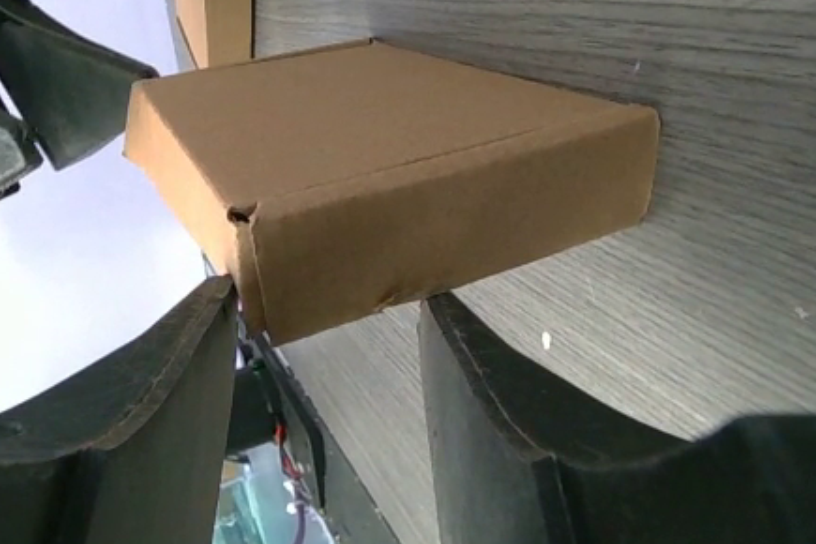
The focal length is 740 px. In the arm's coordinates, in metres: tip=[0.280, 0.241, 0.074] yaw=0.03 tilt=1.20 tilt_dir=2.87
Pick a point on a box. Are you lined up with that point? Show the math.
Box: at (362, 179)
Where the gripper would land if lowered vertically: (589, 228)
Error right in the picture ~ 0.008 m (as if seen from straight overhead; perspective puts the point's pixel left of the landing spot)
Error up in the picture ~ 0.032 m
Picture right, in the arm's axes = (cos(yaw), sin(yaw)) = (cos(0.03), sin(0.03)) = (1.000, 0.030)
Picture up, in the arm's axes = (-sin(yaw), cos(yaw)) = (-0.030, 1.000)
Move = error right * picture right + error up * picture up = 0.008 * (1.000, 0.030) + 0.032 * (-0.030, 1.000) = (0.007, 0.032) m
Target = tip + move = (0.280, 0.241) + (0.007, 0.032) = (0.287, 0.273) m
Length of the move = sqrt(0.007**2 + 0.032**2) = 0.033 m
Lined up (within 0.02 m)? 0.033 >= 0.02, so no
